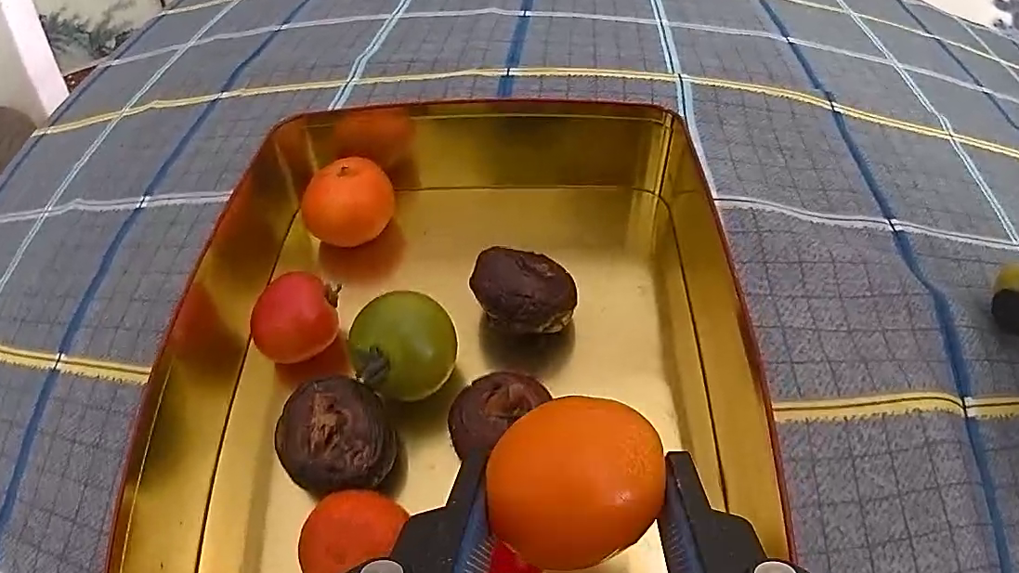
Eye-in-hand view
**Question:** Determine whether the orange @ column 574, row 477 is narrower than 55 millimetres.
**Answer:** Yes

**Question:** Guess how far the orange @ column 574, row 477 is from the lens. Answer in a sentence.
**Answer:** Looking through the camera, the orange @ column 574, row 477 is about 97 millimetres away.

